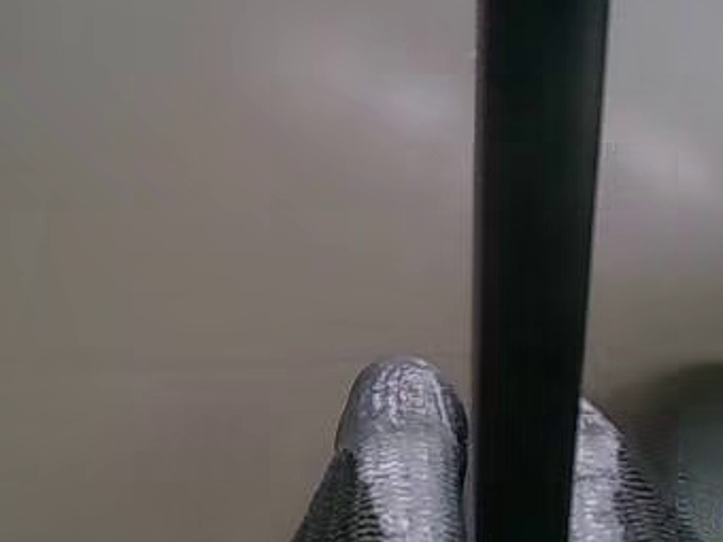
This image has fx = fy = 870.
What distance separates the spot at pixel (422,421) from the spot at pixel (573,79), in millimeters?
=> 34 mm
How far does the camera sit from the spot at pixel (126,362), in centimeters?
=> 29.6 cm
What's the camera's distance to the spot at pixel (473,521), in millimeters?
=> 60 mm
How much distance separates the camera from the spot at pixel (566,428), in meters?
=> 0.058 m
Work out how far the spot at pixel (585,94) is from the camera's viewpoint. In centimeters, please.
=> 5.6 cm
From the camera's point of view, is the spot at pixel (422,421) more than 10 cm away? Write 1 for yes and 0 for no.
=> 0
